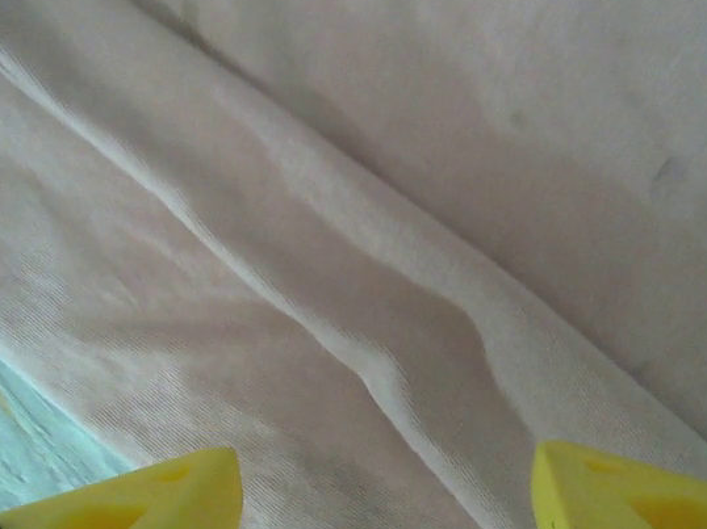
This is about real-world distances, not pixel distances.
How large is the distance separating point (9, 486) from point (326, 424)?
9.7 centimetres

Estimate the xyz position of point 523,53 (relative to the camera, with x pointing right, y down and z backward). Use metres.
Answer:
(0.036, -0.045, -0.108)

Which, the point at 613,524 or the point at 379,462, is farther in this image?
the point at 379,462

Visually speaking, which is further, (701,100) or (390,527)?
(390,527)

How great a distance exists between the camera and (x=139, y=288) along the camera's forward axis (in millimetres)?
129

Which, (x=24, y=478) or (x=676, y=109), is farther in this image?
(x=24, y=478)

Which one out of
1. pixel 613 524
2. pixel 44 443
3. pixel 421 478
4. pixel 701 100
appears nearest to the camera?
pixel 613 524

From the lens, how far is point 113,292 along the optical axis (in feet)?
0.428

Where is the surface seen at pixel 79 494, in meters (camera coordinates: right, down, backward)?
(-0.039, 0.033, -0.075)

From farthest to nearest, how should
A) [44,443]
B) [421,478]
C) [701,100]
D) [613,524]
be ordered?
[44,443] → [421,478] → [701,100] → [613,524]

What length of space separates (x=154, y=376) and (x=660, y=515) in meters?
0.110

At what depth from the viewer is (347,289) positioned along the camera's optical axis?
12.0cm

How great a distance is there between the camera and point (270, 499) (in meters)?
0.124

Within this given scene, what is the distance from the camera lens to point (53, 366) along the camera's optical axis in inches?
5.17

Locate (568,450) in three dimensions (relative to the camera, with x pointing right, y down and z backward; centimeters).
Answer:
(3.6, 3.1, -8.3)

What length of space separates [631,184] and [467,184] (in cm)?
3.5

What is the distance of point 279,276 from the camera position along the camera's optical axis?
0.398 ft

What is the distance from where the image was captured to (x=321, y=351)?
0.125m

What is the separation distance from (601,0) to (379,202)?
0.205ft

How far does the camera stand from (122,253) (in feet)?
0.421

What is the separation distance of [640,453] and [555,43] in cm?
8.9

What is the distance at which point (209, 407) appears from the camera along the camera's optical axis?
0.125 m

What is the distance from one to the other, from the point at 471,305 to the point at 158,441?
3.23 inches
